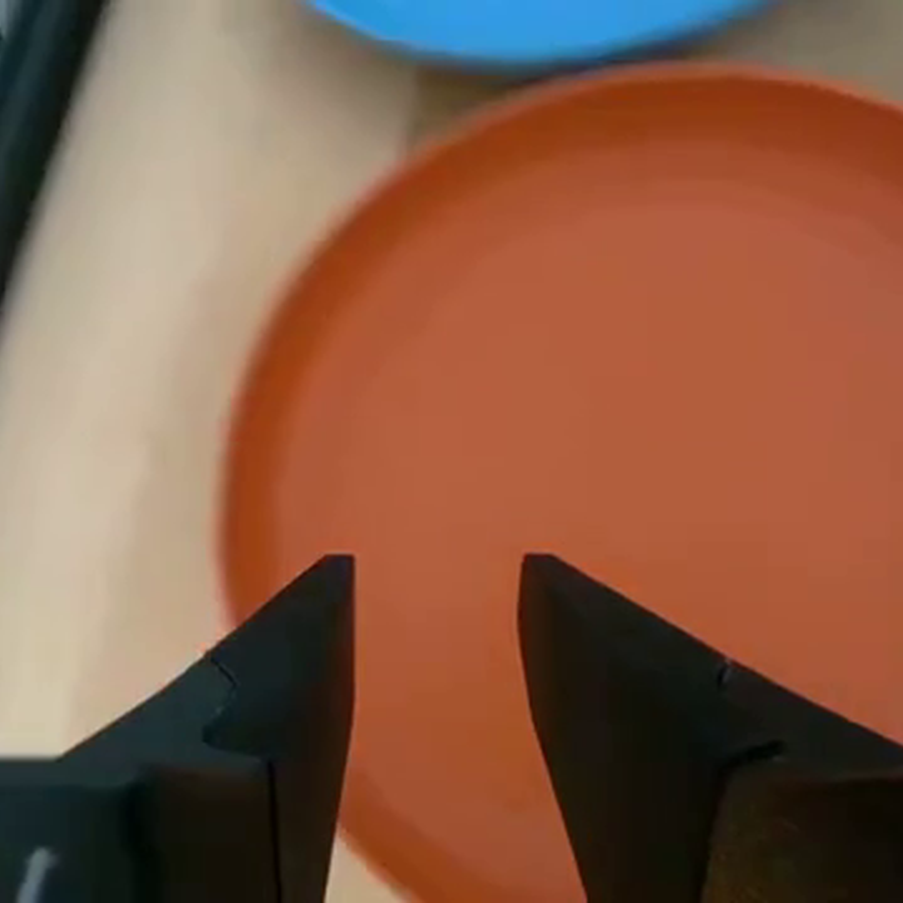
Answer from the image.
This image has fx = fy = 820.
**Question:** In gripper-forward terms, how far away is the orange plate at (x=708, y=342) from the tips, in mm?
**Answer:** 95 mm

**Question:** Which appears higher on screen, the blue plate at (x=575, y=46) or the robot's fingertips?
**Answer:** the blue plate at (x=575, y=46)

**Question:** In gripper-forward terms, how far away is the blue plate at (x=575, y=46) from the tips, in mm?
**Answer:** 117 mm

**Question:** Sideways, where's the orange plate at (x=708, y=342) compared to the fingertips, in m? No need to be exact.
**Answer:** right by 0.07 m

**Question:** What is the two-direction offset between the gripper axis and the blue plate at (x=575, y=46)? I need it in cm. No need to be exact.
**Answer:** right by 4 cm and up by 8 cm

